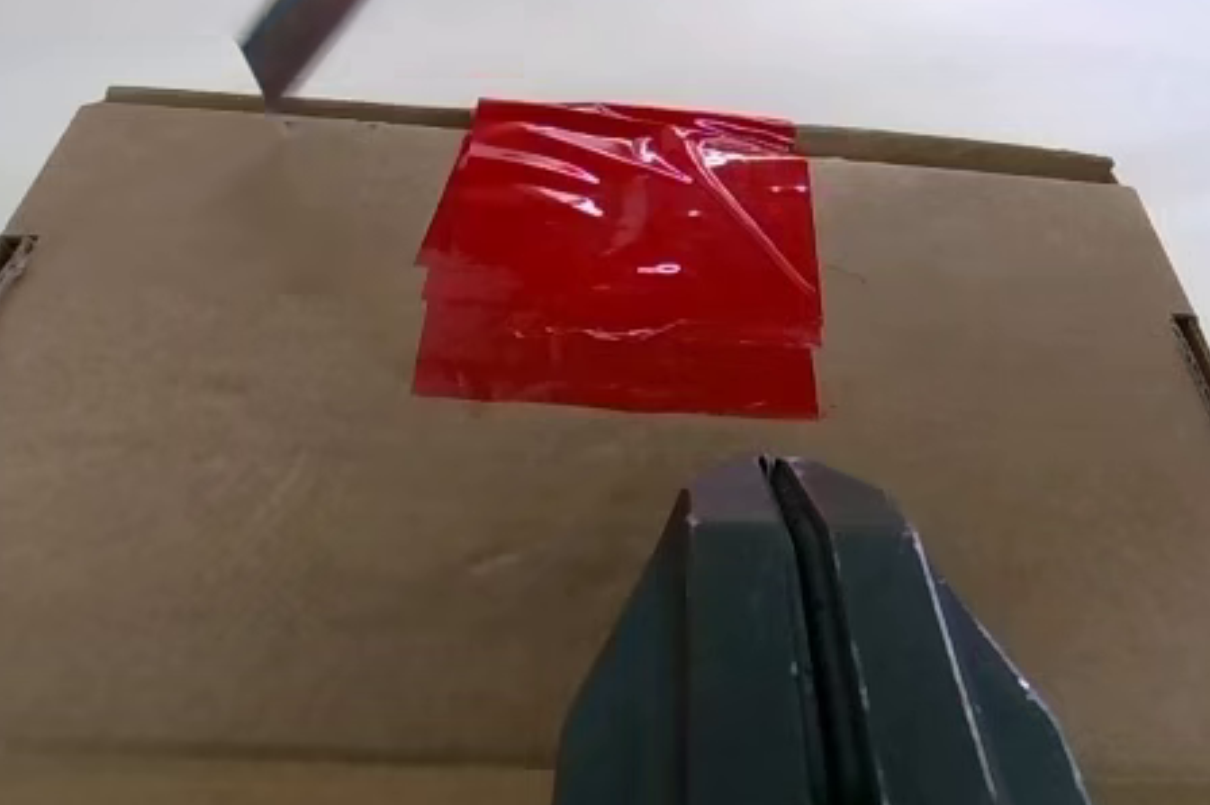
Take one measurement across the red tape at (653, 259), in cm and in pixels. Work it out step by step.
Physical span: about 5.1 cm
Edges: (422, 249), (816, 267)
Apparent span = sqrt((816 - 422)^2 + (267 - 249)^2) = 394 px
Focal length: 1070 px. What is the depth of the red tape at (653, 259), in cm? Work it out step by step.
Depth = focal length * physical span / apparent span = 1070 * 5.1 / 394 = 13.9 cm
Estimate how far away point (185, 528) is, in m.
0.105
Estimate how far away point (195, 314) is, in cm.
12.5
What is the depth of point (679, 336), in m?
0.129
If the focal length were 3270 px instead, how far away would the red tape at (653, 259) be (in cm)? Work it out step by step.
Depth = focal length * physical span / apparent span = 3270 * 5.1 / 394 = 42.3 cm
